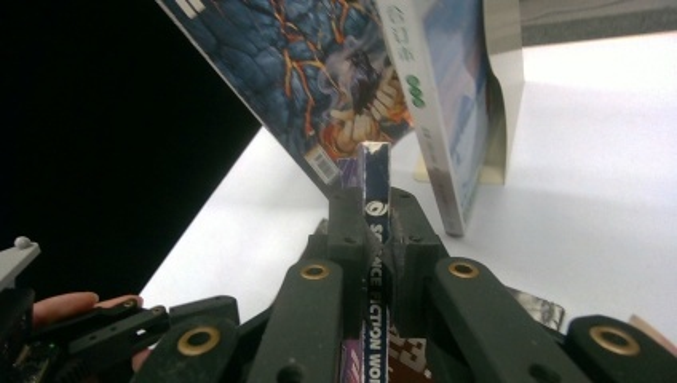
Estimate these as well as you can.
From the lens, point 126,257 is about 1169 mm away.
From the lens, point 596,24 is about 1270 mm away.
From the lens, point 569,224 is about 252 mm away.
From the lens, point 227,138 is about 1428 mm away.
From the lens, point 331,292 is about 67 mm away.
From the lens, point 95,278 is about 1096 mm away.
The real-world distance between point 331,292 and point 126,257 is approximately 1329 mm.
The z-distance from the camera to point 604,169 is 264 mm.
